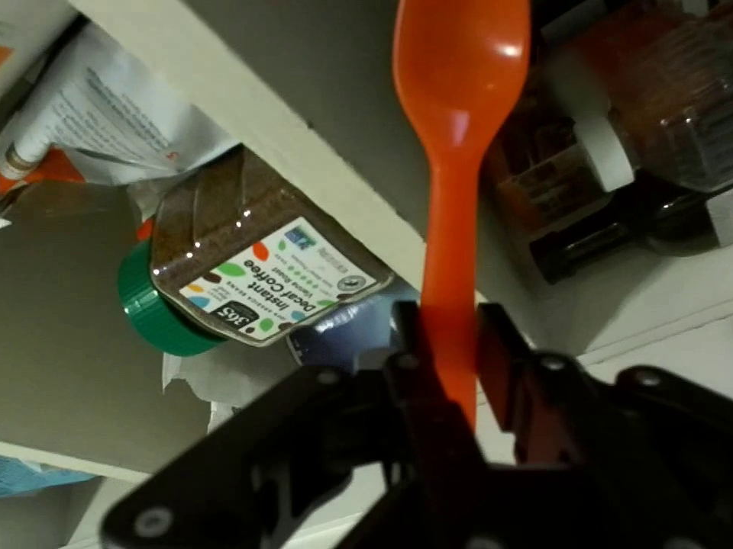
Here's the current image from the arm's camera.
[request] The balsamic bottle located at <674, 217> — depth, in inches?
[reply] 12.6 in
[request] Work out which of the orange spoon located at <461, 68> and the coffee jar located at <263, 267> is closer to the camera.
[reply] the orange spoon
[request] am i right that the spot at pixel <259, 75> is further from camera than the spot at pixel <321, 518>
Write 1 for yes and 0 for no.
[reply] 0
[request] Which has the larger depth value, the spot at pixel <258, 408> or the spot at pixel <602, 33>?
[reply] the spot at pixel <602, 33>
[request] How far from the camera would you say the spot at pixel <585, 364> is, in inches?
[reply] 13.3 in
